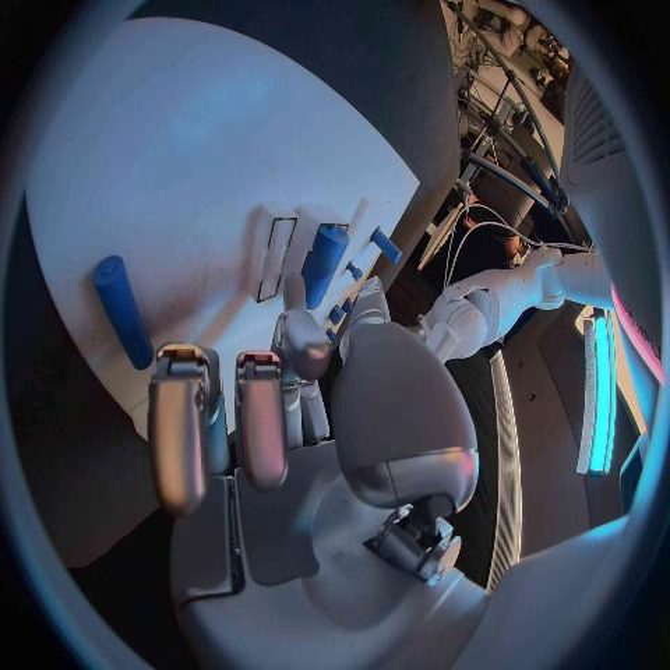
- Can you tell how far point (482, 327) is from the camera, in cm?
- Looks like 25.6 centimeters.
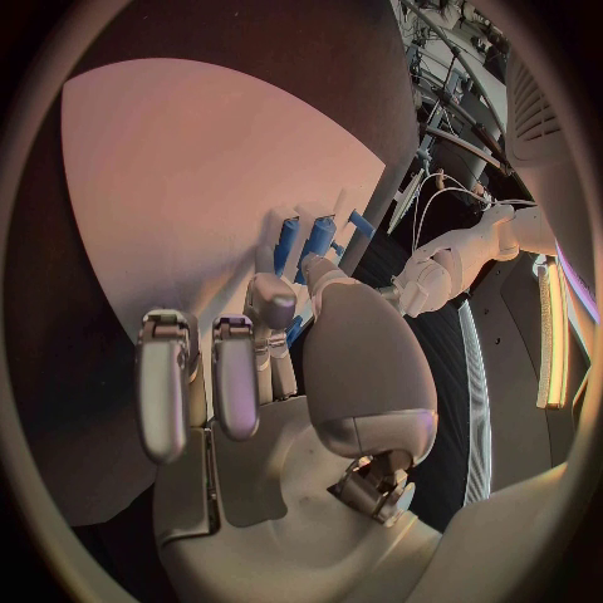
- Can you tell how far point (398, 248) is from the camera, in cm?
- Looks like 208.2 centimeters.
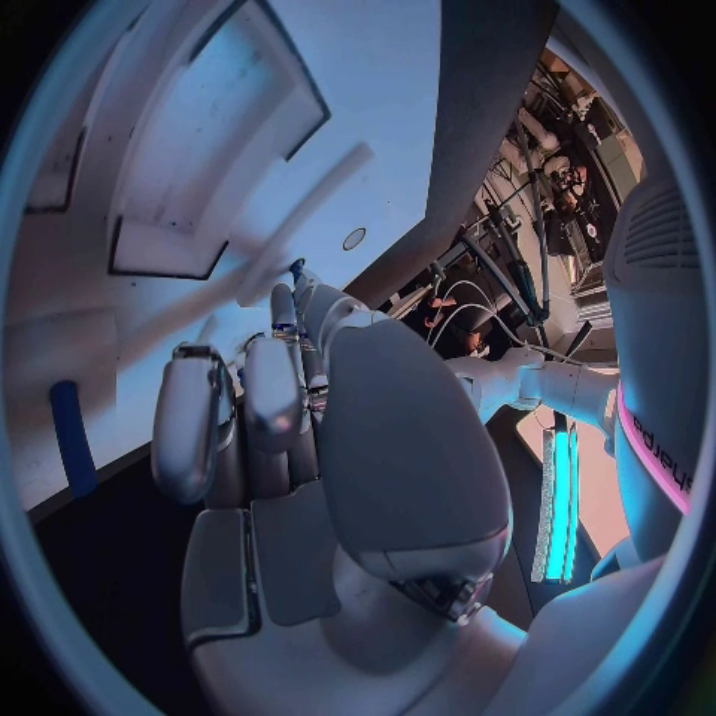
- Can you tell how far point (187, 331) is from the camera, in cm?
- Looks like 10.5 centimeters.
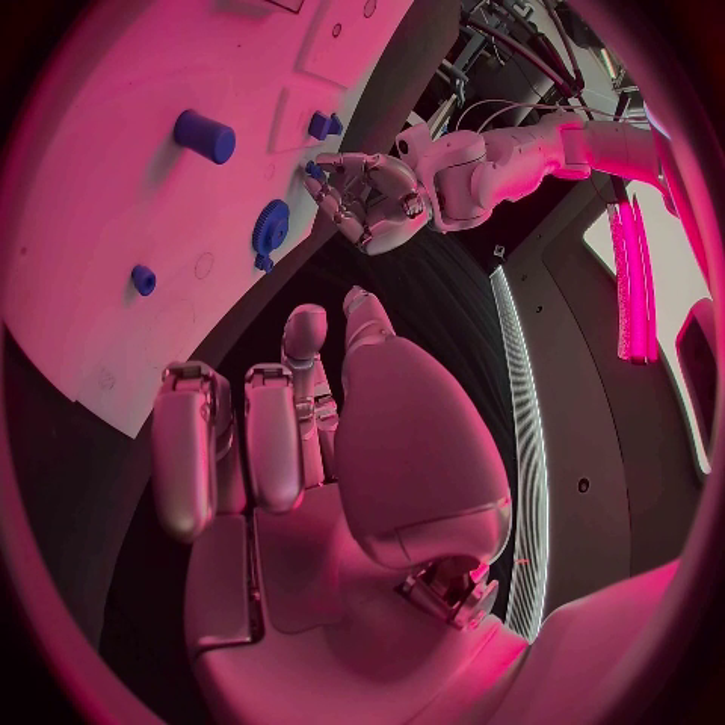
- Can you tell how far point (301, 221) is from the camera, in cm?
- Looks like 30.6 centimeters.
